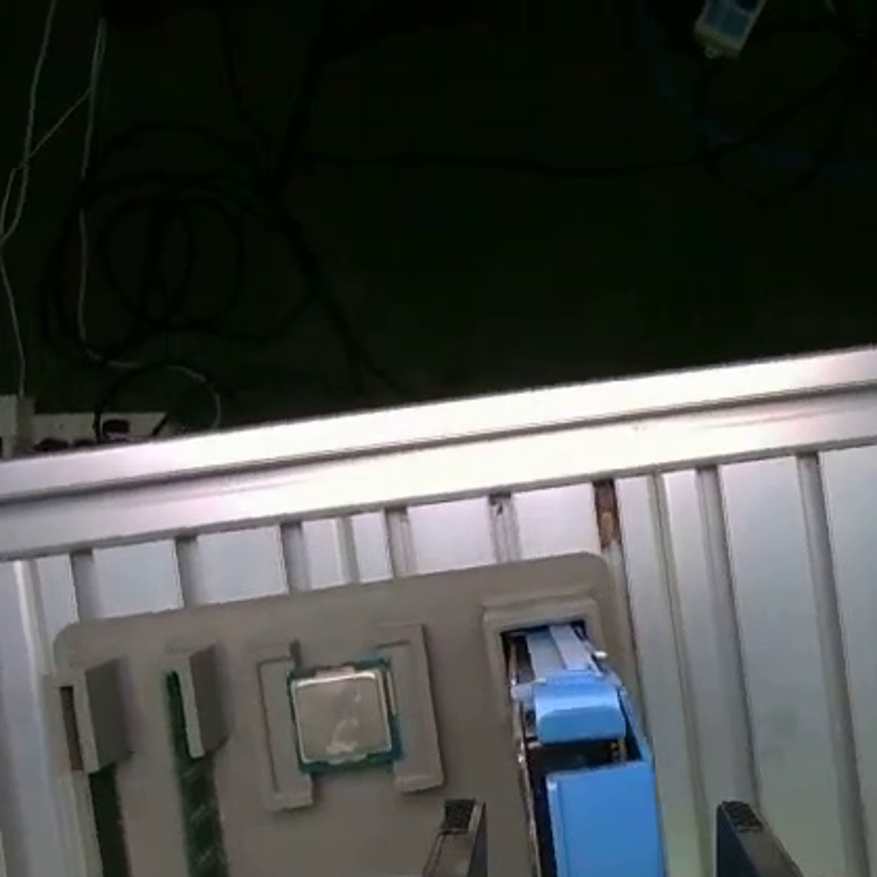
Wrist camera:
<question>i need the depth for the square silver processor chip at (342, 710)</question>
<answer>29.3 centimetres</answer>
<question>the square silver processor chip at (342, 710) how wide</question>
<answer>3.4 centimetres</answer>
